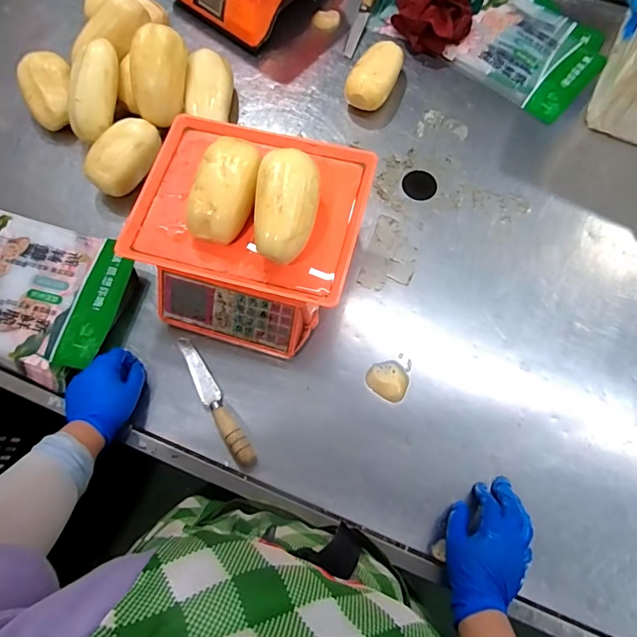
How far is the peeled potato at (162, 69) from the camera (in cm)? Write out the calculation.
Edge pixels: (163, 25), (155, 126)
Physical size across the view ≈ 16.9 cm
Apparent size = √((163 - 155)² + (126 - 25)²) = 101 px
Focal length ≈ 450 px
Distance = focal length × physical size / apparent size = 450 × 16.9 / 101 = 75.3 cm
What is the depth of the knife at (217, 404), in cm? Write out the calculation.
Edge pixels: (179, 339), (251, 469)
Physical size across the view ≈ 20.8 cm
Apparent size = √((251 - 179)² + (469 - 339)²) = 149 px
Distance = focal length × physical size / apparent size = 450 × 20.8 / 149 = 62.8 cm
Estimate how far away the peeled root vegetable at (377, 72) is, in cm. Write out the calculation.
Edge pixels: (392, 41), (356, 109)
Physical size across the view ≈ 13.6 cm
Apparent size = √((392 - 356)² + (109 - 41)²) = 77 px
Distance = focal length × physical size / apparent size = 450 × 13.6 / 77 = 79.5 cm
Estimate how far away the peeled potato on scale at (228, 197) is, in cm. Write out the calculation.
Edge pixels: (240, 139), (209, 241)
Physical size across the view ≈ 13.6 cm
Apparent size = √((240 - 209)² + (241 - 139)²) = 107 px
Distance = focal length × physical size / apparent size = 450 × 13.6 / 107 = 57.2 cm
